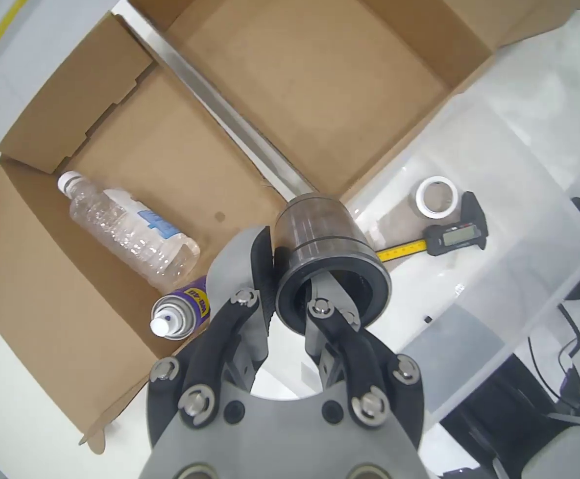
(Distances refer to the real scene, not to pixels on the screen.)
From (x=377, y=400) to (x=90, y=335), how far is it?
13.64 inches

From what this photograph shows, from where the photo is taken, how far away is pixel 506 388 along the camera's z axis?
2.160ft

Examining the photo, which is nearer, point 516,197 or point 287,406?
point 287,406

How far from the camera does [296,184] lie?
0.293 m

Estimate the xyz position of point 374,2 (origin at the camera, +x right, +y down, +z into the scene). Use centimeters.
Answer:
(9.9, -27.8, 26.3)

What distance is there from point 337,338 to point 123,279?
29.3cm

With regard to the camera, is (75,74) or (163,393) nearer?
(163,393)

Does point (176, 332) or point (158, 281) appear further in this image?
point (158, 281)

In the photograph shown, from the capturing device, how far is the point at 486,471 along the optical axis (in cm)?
67.0

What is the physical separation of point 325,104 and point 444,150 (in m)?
0.154

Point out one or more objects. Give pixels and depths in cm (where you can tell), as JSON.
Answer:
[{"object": "dark cylindrical metal sleeve", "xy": [325, 242], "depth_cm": 11.2}, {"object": "clear plastic bin", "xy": [514, 270]}, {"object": "spray can", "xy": [180, 309], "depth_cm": 20.4}, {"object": "tape roll", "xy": [434, 198], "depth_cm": 28.4}, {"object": "digital caliper", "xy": [457, 234], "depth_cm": 27.6}, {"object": "water bottle", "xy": [126, 229]}]

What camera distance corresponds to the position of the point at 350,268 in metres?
0.110

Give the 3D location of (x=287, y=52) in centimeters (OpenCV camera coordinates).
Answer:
(-0.3, -22.7, 28.1)

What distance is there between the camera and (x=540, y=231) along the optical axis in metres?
0.272

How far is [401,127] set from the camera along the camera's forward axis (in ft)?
0.929

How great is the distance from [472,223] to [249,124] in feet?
0.966

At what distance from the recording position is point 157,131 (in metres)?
0.293

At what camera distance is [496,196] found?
285mm
